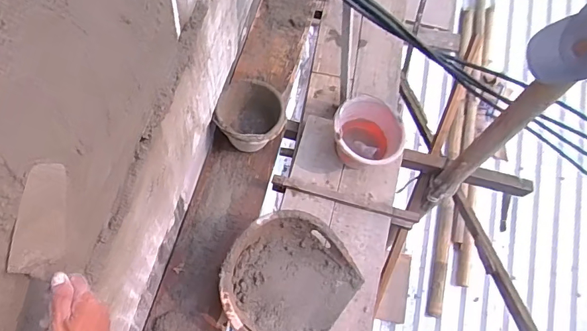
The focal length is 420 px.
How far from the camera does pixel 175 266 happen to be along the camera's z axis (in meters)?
1.373

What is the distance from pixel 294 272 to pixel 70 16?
106.6 centimetres

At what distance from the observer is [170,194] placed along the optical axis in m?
1.064

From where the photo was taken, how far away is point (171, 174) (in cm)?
102.0

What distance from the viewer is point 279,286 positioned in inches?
53.01

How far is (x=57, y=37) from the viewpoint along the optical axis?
0.473 metres

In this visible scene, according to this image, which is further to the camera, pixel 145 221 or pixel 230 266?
pixel 230 266

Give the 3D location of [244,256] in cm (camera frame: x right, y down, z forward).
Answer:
(-16.1, 29.8, 133.0)

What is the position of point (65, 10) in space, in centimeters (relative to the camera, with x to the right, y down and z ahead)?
(-26.3, -17.7, 47.5)

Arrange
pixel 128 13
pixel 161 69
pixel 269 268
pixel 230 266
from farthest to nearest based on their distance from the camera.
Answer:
1. pixel 269 268
2. pixel 230 266
3. pixel 161 69
4. pixel 128 13

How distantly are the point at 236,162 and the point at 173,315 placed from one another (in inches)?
23.99

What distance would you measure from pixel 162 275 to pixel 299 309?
477 mm

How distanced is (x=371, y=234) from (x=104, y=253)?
1003 millimetres

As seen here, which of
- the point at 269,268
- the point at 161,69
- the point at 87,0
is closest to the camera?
the point at 87,0

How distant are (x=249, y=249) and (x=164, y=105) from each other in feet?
2.091

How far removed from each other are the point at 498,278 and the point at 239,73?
1211 mm

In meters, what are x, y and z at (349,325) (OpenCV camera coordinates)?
(0.179, 0.519, 1.332)

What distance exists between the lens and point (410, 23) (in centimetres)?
278.0

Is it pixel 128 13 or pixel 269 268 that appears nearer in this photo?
pixel 128 13

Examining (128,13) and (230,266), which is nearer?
(128,13)

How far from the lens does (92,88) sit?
0.573 meters

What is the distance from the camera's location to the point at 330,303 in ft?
4.431

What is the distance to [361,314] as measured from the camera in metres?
1.348
